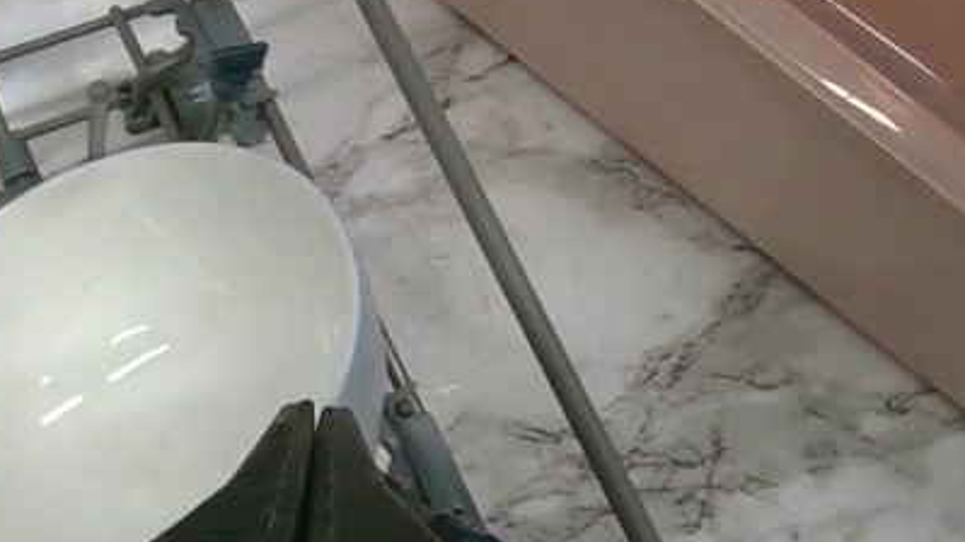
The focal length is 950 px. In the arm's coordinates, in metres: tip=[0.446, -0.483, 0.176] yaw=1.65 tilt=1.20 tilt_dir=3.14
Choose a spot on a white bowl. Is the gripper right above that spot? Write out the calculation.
White bowl: at (90, 354)
Where the gripper would land: (238, 518)
Offset right in the picture ~ -0.040 m
Offset up in the picture ~ 0.025 m
Picture right, in the arm's axes = (cos(yaw), sin(yaw)) = (cos(1.65), sin(1.65)) = (-0.079, 0.997)
Picture up, in the arm's axes = (-sin(yaw), cos(yaw)) = (-0.997, -0.079)
Move = offset right * picture right + offset up * picture up = -0.040 * (-0.079, 0.997) + 0.025 * (-0.997, -0.079) = (-0.022, -0.042) m
Goal = tip + move = (0.446, -0.483) + (-0.022, -0.042) = (0.424, -0.525) m
Distance to move = sqrt((-0.022)**2 + (-0.042)**2) = 0.047 m
Lined up (within 0.02 m)? 0.047 >= 0.02, so no
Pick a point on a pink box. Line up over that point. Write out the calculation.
Pink box: at (741, 6)
Where the gripper would land: (238, 518)
Offset right in the picture ~ 0.110 m
Offset up in the picture ~ 0.116 m
Picture right, in the arm's axes = (cos(yaw), sin(yaw)) = (cos(1.65), sin(1.65)) = (-0.079, 0.997)
Picture up, in the arm's axes = (-sin(yaw), cos(yaw)) = (-0.997, -0.079)
Move = offset right * picture right + offset up * picture up = 0.110 * (-0.079, 0.997) + 0.116 * (-0.997, -0.079) = (-0.124, 0.101) m
Goal = tip + move = (0.446, -0.483) + (-0.124, 0.101) = (0.322, -0.382) m
Distance to move = sqrt((-0.124)**2 + 0.101**2) = 0.160 m
Already lined up (within 0.02 m)? 0.160 >= 0.02, so no
